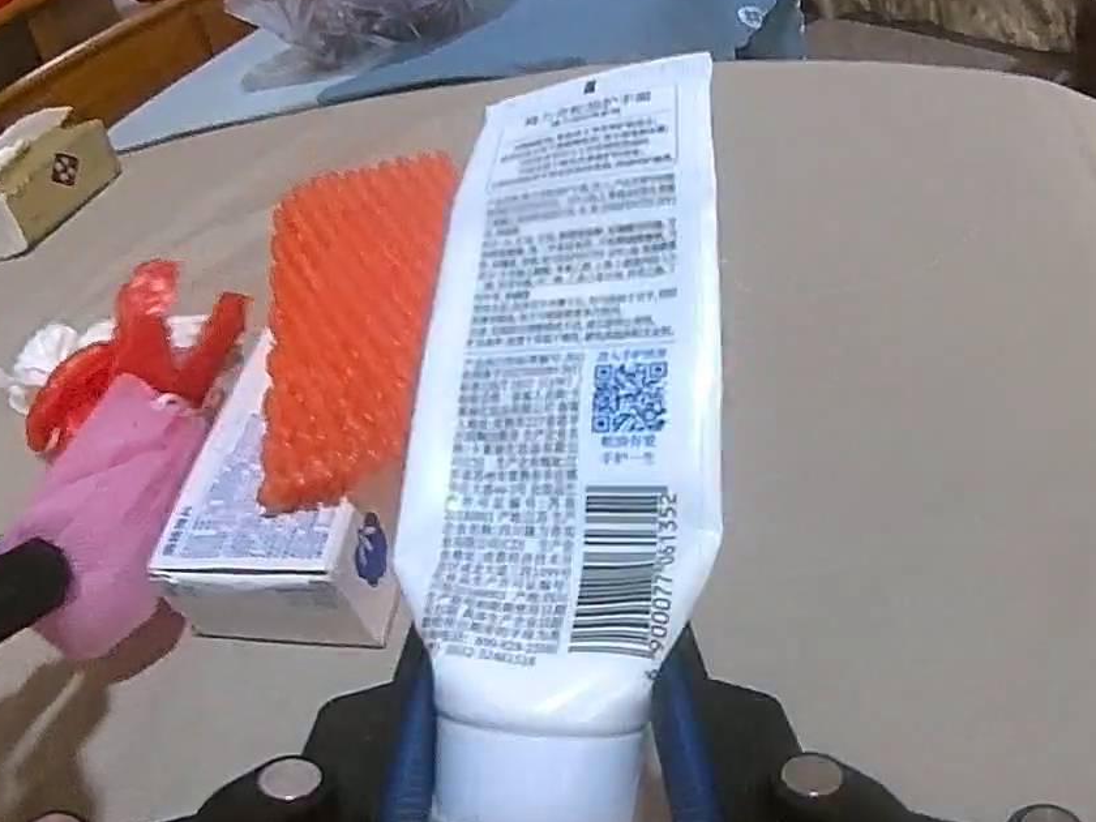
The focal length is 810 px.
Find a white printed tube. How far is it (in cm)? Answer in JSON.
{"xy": [574, 368], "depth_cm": 11.5}
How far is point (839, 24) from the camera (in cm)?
193.0
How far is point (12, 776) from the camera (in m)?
0.17
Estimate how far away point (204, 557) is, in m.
0.18
